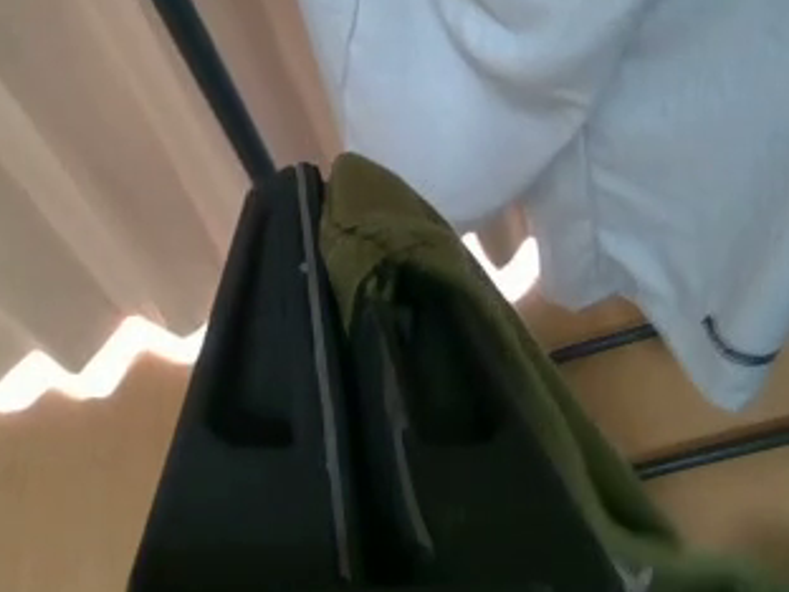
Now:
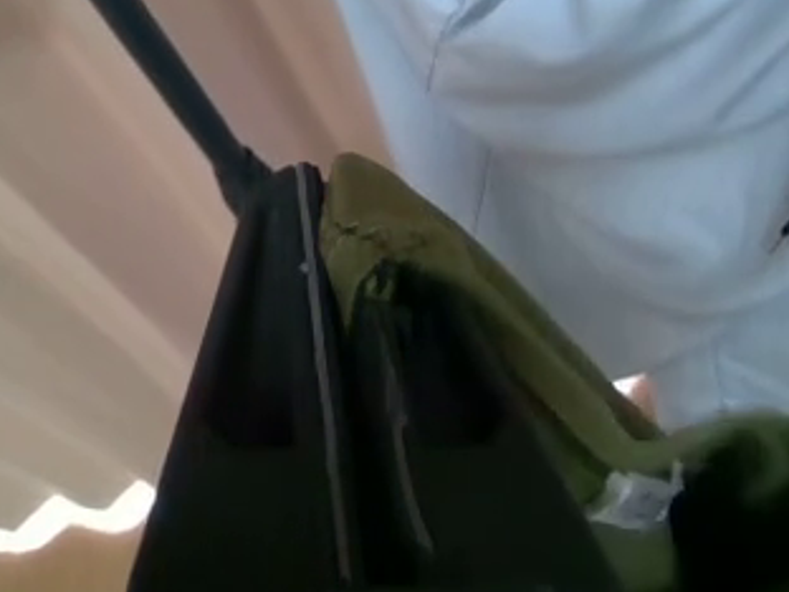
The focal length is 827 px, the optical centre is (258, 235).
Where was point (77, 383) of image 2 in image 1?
out of view
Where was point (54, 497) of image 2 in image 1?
out of view
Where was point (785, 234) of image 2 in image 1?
out of view
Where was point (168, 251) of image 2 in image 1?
[58, 73]
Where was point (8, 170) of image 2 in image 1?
out of view
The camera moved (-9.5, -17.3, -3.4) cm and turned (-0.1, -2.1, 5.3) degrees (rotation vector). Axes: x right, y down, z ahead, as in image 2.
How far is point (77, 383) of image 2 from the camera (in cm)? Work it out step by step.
In image 1: out of view, so can't triangulate
Estimated depth ≈ 109.7 cm
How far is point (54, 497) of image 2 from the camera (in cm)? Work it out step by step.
In image 1: out of view, so can't triangulate
Estimated depth ≈ 135.5 cm
